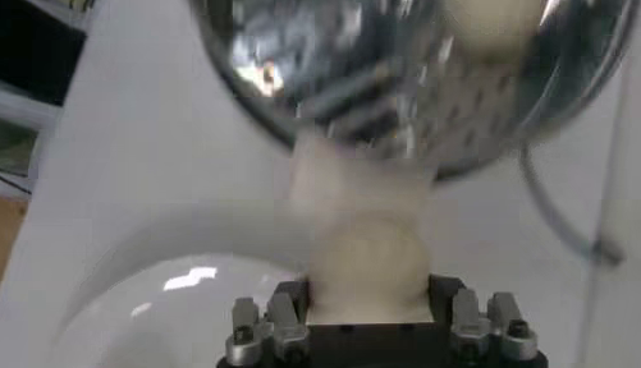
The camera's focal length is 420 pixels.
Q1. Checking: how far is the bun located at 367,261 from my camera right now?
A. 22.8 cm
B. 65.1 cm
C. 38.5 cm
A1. A

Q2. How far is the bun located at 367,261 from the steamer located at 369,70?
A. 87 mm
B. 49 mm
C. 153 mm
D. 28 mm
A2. C

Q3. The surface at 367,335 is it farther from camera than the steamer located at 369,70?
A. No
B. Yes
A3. A

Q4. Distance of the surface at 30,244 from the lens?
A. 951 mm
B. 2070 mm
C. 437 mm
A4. C

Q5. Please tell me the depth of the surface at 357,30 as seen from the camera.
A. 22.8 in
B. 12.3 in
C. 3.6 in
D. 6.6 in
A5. B

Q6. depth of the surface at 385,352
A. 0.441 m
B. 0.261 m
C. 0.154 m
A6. C

